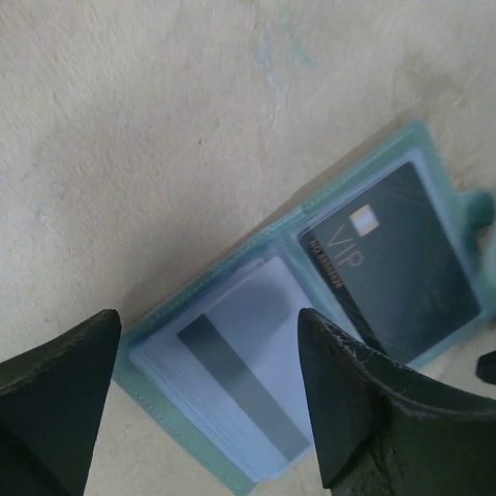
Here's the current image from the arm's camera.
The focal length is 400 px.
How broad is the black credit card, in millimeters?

55 mm.

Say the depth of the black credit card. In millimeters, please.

167 mm.

